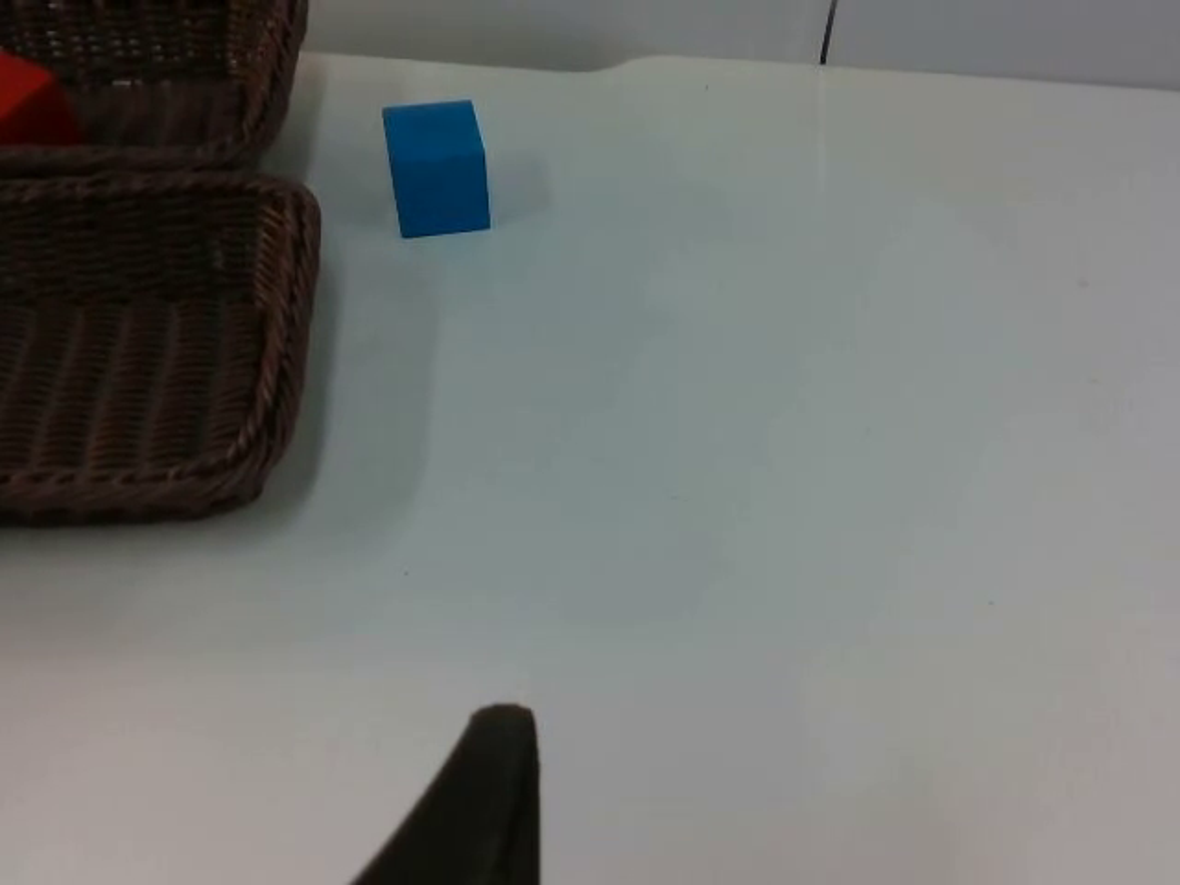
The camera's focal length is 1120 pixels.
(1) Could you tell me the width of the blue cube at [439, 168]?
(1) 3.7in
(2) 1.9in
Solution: (2) 1.9in
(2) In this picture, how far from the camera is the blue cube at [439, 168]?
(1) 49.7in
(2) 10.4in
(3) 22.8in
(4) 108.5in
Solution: (3) 22.8in
